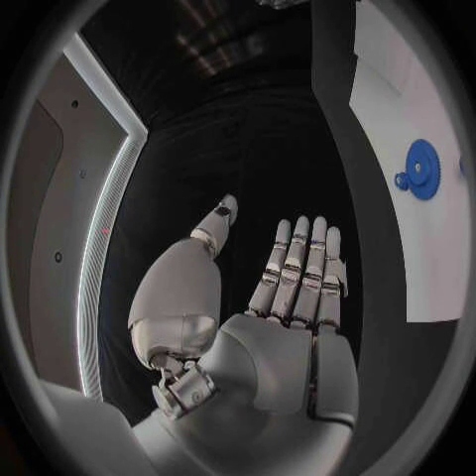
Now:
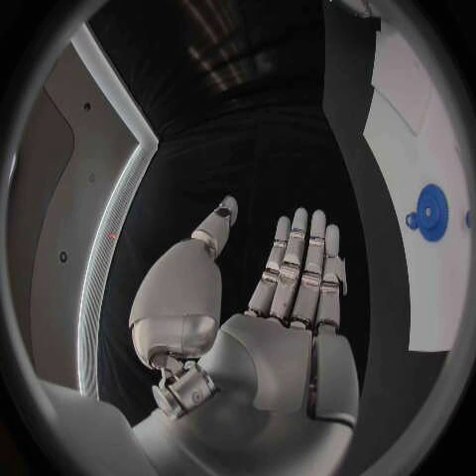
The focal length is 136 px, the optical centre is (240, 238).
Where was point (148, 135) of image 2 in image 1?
[137, 126]
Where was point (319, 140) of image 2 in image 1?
[310, 121]
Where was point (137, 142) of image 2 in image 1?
[126, 134]
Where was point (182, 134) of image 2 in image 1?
[172, 122]
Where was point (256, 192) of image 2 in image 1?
[247, 174]
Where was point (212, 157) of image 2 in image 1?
[202, 142]
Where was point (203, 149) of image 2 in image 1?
[193, 135]
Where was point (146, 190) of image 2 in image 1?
[137, 182]
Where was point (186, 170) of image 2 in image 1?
[177, 157]
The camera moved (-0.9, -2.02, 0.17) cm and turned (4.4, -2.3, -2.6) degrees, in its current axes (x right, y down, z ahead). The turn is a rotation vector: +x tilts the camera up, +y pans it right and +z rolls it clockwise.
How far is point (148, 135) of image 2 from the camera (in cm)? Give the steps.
Match in image 1: (137, 126)
Lens distortion: too large to triangulate
Depth by eye: about 122.7 cm
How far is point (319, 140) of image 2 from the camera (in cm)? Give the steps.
Match in image 1: (310, 121)
Lens distortion: too large to triangulate
Depth by eye: about 70.0 cm
